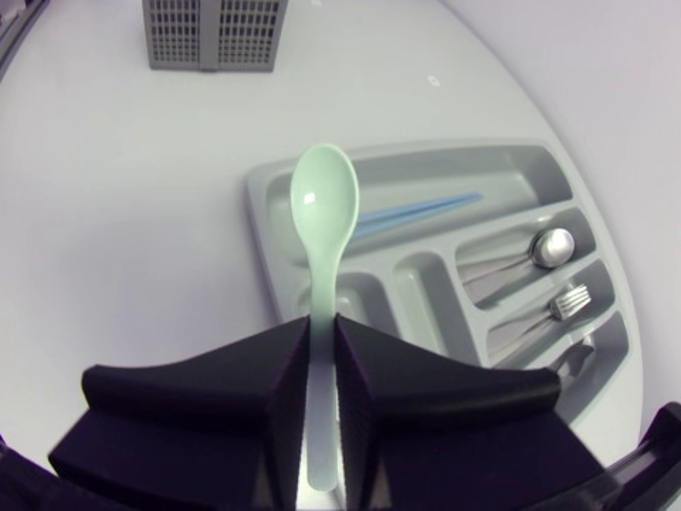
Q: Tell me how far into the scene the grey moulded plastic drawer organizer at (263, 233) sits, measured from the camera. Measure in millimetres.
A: 203 mm
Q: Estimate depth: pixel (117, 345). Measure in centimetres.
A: 17.5 cm
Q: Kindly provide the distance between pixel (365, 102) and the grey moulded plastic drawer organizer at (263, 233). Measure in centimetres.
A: 21.3 cm
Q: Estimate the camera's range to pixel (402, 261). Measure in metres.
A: 0.218 m
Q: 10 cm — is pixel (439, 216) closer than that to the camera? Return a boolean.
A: false
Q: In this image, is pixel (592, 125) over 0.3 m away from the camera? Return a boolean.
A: true
